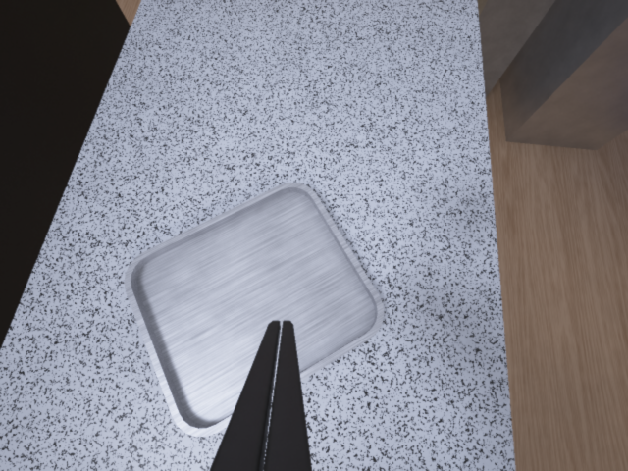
> Find the distance between the tray seen at (241,288) and the camera.
13.3 in.
> Which is closer to the camera if you compare the spot at pixel (411,24) and the spot at pixel (526,188)?
Going with the spot at pixel (411,24).
> How far does the camera sit from the spot at pixel (81,468)?
It's about 11.3 in away.
> Need depth of the spot at pixel (225,414) from the camera.
11.8 in or so.
> distance from camera to the spot at pixel (127,74)?
I'd say 17.2 in.
> Find the depth of the spot at pixel (501,152).
That's 50.7 in.
